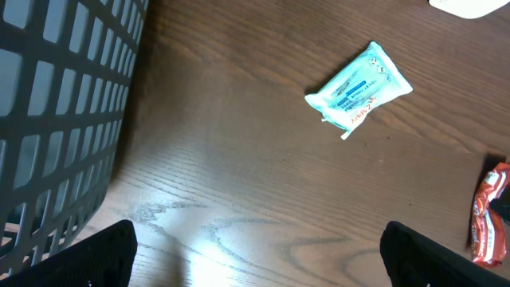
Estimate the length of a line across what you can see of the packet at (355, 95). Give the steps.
True span ≈ 12.0 cm
Endpoints: (325, 121), (394, 64)
Span in pixels = √((394 − 325)² + (121 − 64)²) = 89 px
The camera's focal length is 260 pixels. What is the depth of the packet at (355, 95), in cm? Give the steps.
Distance = focal length × true span ÷ span in pixels = 260 × 12.0 ÷ 89 = 35.1 cm
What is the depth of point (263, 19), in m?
0.34
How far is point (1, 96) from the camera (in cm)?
10.1
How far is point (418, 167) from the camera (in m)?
0.41
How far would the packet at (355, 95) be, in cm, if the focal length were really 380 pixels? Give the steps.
Distance = focal length × true span ÷ span in pixels = 380 × 12.0 ÷ 89 = 51.2 cm
